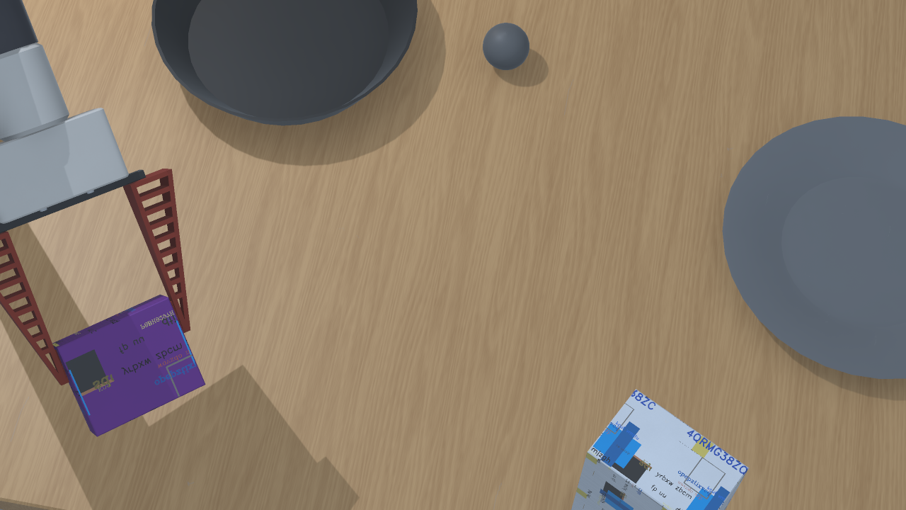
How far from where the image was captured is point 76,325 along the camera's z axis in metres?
1.264

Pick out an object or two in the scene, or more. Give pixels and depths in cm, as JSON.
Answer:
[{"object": "box", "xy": [129, 364], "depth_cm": 105.1}]

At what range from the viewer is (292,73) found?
54.22 inches

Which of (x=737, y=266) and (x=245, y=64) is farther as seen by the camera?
(x=245, y=64)

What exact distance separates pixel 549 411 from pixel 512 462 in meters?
0.054

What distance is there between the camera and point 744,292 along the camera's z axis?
126.5cm

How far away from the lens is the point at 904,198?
1.326 metres

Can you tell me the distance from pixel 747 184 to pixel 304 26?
43.2 cm

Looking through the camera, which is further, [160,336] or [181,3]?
[181,3]

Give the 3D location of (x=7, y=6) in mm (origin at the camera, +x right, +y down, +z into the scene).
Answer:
(-295, -165, 997)

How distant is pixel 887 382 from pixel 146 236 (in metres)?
0.618

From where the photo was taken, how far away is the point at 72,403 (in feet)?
4.042

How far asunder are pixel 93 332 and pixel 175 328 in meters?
0.057

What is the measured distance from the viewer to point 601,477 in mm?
1056

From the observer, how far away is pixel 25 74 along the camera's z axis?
3.282 feet

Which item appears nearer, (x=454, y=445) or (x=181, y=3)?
(x=454, y=445)

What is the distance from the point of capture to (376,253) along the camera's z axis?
129.8 centimetres

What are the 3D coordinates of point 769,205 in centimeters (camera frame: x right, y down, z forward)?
(27.7, -4.4, 131.5)
